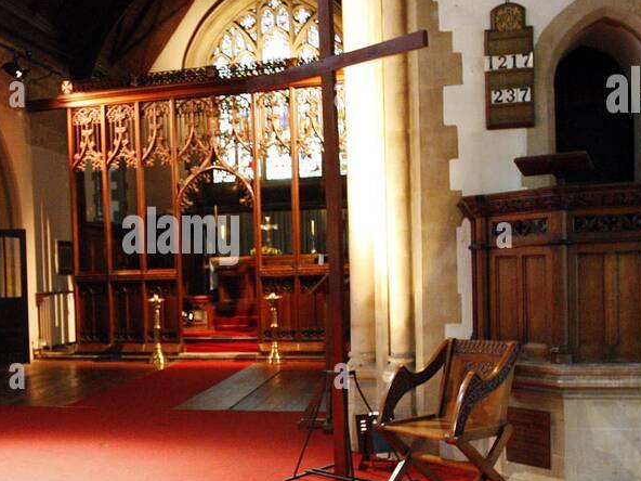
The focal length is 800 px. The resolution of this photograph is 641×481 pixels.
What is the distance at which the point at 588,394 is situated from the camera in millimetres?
4248

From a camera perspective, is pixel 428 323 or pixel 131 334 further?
pixel 131 334

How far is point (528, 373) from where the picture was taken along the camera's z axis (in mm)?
4341

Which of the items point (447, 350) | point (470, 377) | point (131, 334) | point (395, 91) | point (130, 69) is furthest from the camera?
point (130, 69)

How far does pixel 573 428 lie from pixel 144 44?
1255cm

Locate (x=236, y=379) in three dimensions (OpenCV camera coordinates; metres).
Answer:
(-0.95, 1.57, 8.98)

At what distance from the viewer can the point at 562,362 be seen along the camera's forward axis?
14.0 ft

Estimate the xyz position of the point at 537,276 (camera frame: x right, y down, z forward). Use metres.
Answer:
(1.10, 0.20, 4.44)

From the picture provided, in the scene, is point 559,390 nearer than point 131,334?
Yes

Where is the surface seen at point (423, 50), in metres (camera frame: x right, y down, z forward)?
(0.58, -1.12, 5.01)

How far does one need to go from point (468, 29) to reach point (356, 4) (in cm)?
80

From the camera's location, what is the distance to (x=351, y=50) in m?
4.87

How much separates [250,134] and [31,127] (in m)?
3.76

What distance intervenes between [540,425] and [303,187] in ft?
37.7

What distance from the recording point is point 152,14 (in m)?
14.8

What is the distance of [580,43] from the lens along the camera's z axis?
5570 millimetres

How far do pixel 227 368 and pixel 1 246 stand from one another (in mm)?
3628

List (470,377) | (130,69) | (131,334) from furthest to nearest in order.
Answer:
(130,69) > (131,334) > (470,377)

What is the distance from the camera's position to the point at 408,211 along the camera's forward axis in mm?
5189

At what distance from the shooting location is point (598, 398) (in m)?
4.25

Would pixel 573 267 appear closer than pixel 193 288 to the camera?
Yes

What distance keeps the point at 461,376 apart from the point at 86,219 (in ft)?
32.8

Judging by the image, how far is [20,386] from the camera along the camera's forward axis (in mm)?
8523
